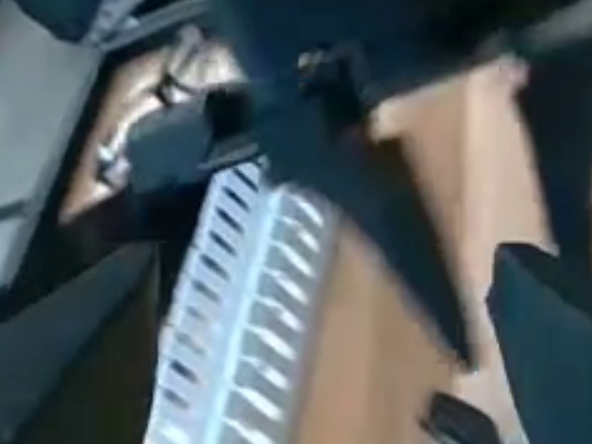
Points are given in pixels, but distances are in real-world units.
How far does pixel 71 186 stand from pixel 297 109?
1.254 ft

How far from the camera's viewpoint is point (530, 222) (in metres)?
0.365

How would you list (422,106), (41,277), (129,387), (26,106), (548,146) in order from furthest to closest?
(26,106) → (41,277) → (422,106) → (548,146) → (129,387)

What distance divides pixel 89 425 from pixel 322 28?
4.85 inches

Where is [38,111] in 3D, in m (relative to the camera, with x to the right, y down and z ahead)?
(-0.840, -0.361, 2.595)

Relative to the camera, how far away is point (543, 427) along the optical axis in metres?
0.095

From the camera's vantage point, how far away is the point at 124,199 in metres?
0.506

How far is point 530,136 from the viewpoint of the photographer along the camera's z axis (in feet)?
0.684

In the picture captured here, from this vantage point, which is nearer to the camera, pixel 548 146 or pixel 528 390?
pixel 528 390

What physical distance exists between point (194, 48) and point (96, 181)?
130 mm

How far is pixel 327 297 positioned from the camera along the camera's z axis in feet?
1.349

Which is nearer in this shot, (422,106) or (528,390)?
(528,390)

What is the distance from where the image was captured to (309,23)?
174 mm

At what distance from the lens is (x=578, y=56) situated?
0.200m

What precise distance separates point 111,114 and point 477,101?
1.041 ft

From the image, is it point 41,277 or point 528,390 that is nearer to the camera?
point 528,390

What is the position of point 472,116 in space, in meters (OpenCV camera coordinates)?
(0.090, -0.055, 0.416)

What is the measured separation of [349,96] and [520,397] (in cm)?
14.3

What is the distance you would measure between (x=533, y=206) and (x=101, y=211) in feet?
0.885

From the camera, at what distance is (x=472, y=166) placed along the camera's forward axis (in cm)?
40.0

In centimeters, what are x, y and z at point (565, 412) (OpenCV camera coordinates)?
(2.8, 2.0, 8.9)

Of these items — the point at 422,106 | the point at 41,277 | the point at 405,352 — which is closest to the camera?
the point at 405,352

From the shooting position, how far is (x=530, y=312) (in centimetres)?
9.6
